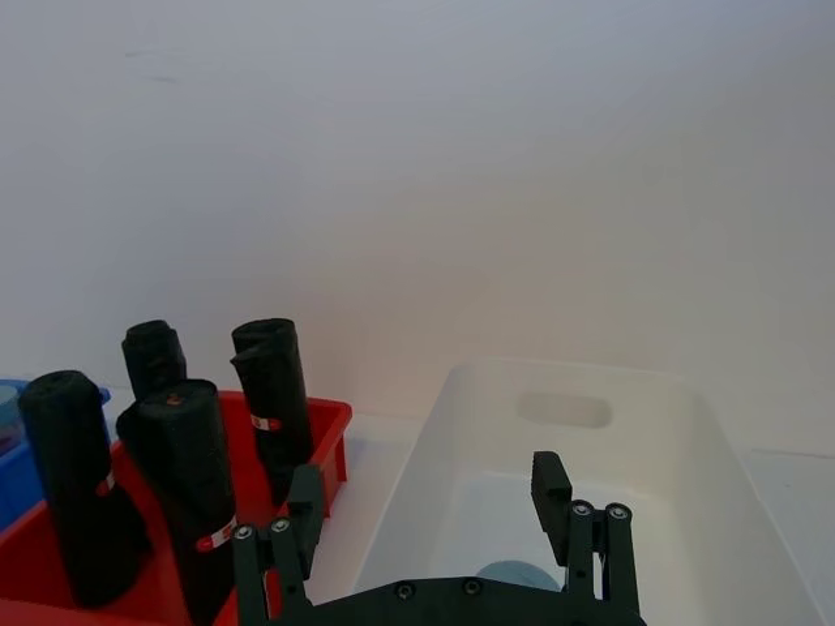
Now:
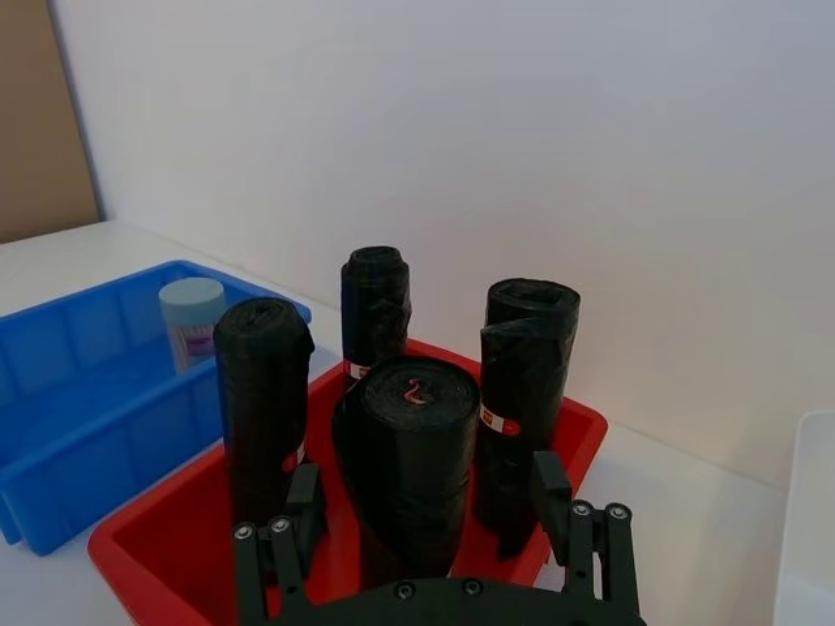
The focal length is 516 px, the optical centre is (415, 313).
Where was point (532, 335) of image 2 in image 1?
[265, 354]
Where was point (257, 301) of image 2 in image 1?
[50, 376]
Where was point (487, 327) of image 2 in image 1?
[234, 356]
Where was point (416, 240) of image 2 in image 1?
[196, 314]
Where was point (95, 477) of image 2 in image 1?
out of view
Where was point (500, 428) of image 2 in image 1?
[267, 427]
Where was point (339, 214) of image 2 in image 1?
[123, 306]
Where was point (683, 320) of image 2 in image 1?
[396, 327]
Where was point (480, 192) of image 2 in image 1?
[236, 266]
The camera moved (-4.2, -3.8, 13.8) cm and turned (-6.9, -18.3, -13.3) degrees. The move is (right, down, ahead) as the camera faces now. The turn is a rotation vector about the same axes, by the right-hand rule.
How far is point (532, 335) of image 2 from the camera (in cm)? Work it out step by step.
Same point in image 1: (265, 354)
Lens distortion: small
Without the rotation = (265, 354) rotated by (6.9, 18.3, 13.3) degrees = (435, 276)
Disparity in x = 435 - 532 = -97 px
Pixels from centre = 435 - 415 = 20 px
Depth = (focal length * move right - pixels from centre * move ahead) / disparity = (516 * (-4.2) - 20 * 13.8) / (-97) = (-2167.2 - 276) / (-97) = -2443.2 / (-97) = 25.2 cm
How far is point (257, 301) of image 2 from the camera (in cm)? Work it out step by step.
Same point in image 1: (50, 376)
Lens distortion: small
Without the rotation = (50, 376) rotated by (6.9, 18.3, 13.3) degrees = (259, 253)
Disparity in y = 253 - 301 = -48 px
Pixels from centre = 253 - 313 = -60 px
Depth = (focal length * move down - pixels from centre * move ahead) / disparity = (516 * (-3.8) - (-60) * 13.8) / (-48) = (-1960.8 - (-828)) / (-48) = -1132.8 / (-48) = 23.6 cm
